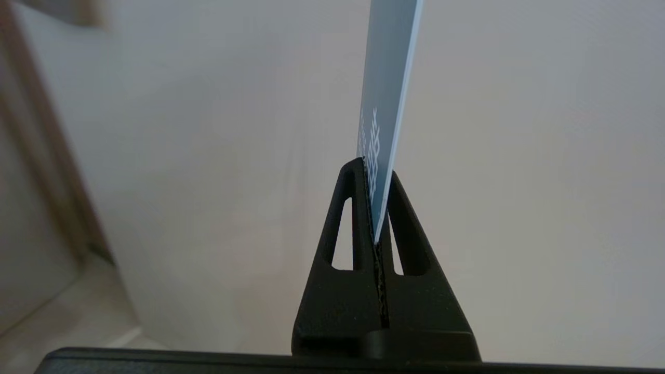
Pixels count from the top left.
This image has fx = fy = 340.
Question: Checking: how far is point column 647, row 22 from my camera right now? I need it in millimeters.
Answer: ~176 millimeters

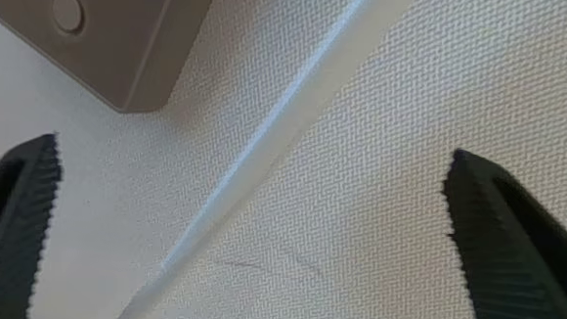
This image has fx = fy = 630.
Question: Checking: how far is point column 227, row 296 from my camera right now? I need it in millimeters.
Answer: ~233 millimeters

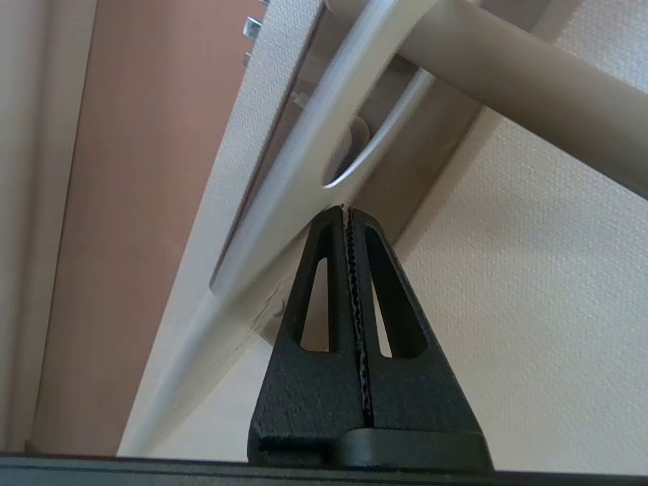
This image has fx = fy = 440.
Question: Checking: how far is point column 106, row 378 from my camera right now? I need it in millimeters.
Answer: ~611 millimeters

